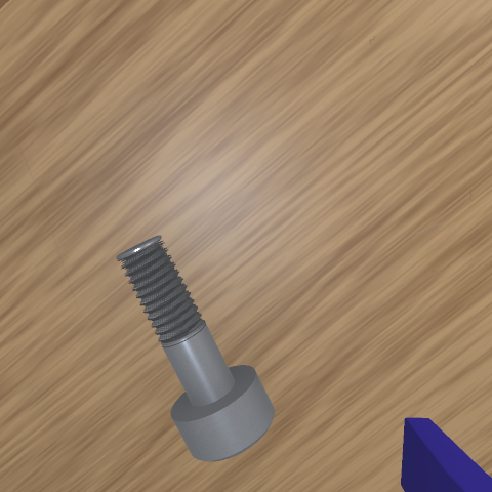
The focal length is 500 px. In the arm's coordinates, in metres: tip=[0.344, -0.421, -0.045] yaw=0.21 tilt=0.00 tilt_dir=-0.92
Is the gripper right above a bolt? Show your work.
Bolt: pixel (198, 363)
Going straight down, the gripper lands at: (188, 379)
Offset right in the image ≈ 0.003 m
Offset up in the image ≈ 0.004 m
Image right, in the arm's axes = (cos(yaw), sin(yaw)) = (cos(0.21), sin(0.21)) = (0.978, 0.208)
Image up, in the arm's axes = (-sin(yaw), cos(yaw)) = (-0.208, 0.978)
Move = offset right × image right + offset up × image up = 0.003 × (0.978, 0.208) + 0.004 × (-0.208, 0.978) = (0.002, 0.005) m
Target = tip + move = (0.344, -0.421) + (0.002, 0.005) = (0.346, -0.416) m
Distance to move = √(0.002² + 0.005²) = 0.005 m
Lined up (within 0.02 m)? 0.005 < 0.02, so yes
